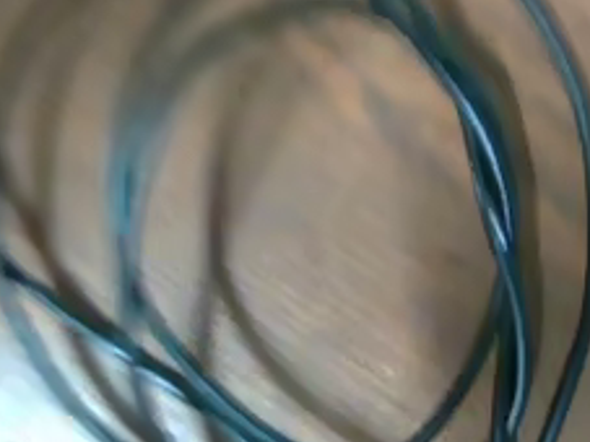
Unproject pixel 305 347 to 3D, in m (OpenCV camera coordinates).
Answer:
(0.003, 0.036, 0.237)

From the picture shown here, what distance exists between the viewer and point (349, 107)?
0.251m

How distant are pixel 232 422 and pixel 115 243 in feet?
0.204

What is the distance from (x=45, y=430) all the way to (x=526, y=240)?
14.7cm

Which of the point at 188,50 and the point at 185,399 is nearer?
the point at 185,399

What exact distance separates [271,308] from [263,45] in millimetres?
78

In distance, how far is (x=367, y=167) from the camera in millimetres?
247

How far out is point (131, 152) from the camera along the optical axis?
0.827ft

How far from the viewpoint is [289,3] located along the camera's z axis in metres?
0.259

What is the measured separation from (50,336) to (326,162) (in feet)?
0.308

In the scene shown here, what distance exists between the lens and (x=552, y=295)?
0.776 feet

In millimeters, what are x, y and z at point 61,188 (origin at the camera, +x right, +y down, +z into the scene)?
(-68, -9, 251)

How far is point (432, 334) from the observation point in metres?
0.236

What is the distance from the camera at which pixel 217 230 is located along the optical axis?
246 mm

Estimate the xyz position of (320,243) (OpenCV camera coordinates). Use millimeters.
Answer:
(8, 7, 243)

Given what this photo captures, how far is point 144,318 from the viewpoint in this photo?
24.2 centimetres

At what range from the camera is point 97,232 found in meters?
0.248

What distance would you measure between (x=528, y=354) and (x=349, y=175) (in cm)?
7.2

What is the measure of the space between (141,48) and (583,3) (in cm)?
13.2
